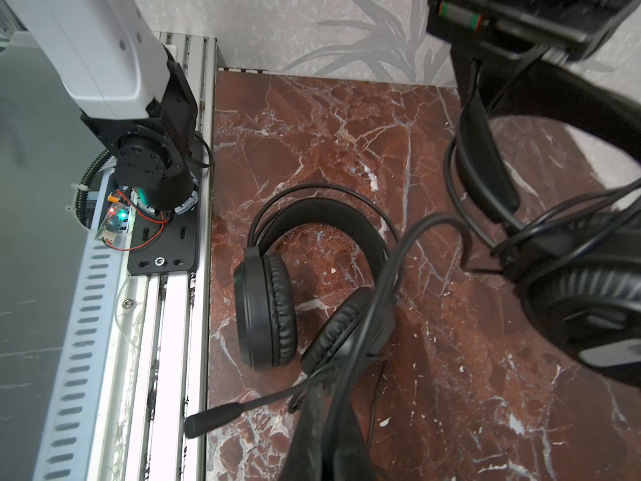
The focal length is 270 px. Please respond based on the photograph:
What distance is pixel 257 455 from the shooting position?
0.26 metres

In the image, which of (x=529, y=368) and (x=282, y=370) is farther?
(x=529, y=368)

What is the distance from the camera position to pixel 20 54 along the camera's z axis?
407 millimetres

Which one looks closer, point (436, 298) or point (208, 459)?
point (208, 459)

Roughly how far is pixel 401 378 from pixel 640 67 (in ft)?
2.24

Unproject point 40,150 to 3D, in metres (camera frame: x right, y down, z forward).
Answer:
(-0.357, -0.108, 0.350)

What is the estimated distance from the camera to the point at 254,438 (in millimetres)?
265

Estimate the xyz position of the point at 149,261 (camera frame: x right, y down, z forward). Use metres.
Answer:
(-0.193, 0.022, 0.308)

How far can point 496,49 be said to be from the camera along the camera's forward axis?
16.9 centimetres

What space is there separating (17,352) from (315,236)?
32.1cm

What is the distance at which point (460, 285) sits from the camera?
0.37m

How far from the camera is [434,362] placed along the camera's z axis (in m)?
0.32

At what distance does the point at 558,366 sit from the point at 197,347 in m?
0.45

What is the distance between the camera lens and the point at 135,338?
11.10 inches

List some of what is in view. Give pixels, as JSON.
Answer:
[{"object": "thin cable", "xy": [389, 271]}]

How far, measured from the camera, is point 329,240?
1.210 ft

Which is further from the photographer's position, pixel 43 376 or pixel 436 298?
pixel 436 298

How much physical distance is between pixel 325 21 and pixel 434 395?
1.941 feet
